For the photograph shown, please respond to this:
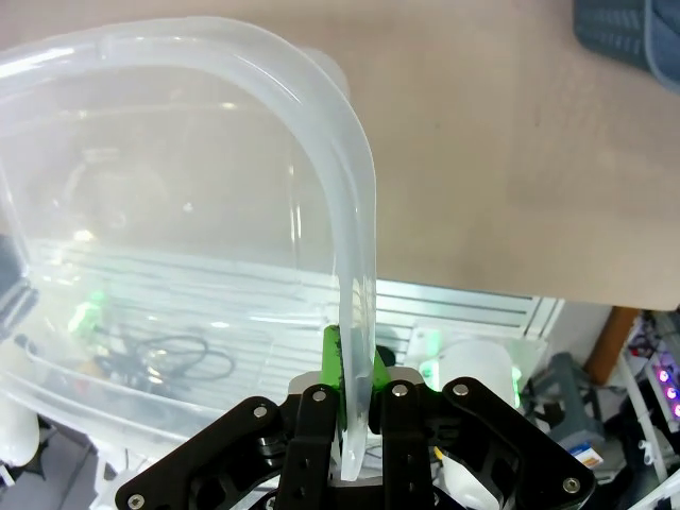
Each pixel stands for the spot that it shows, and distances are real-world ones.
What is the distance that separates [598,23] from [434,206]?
0.23 m

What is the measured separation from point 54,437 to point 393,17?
3.61m

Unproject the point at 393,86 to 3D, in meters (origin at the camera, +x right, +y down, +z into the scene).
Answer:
(0.043, -0.142, 0.287)

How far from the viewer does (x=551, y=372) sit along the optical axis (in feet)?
5.14

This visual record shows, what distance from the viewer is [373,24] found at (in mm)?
260

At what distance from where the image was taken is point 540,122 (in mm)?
282

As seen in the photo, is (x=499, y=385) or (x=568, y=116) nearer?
(x=568, y=116)

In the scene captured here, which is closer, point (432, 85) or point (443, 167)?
point (432, 85)

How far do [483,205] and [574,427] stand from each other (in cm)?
148.4

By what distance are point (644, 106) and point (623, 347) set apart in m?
1.66

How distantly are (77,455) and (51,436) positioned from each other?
30.3cm

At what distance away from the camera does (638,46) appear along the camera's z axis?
0.722 ft

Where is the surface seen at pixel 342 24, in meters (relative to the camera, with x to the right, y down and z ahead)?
(0.002, -0.186, 0.263)

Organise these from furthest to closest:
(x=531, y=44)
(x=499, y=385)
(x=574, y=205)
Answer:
(x=499, y=385)
(x=574, y=205)
(x=531, y=44)

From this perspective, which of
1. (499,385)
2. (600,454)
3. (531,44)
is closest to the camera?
(531,44)

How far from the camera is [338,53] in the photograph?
0.908 feet

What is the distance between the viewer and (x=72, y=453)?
233.5 centimetres

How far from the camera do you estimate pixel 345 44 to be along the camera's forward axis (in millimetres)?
272

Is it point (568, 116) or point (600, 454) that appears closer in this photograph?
point (568, 116)

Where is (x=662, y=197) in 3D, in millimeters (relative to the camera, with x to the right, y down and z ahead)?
(329, -67, 292)

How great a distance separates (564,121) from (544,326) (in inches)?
16.01

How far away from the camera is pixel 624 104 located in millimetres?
255

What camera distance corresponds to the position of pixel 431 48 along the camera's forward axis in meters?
0.27
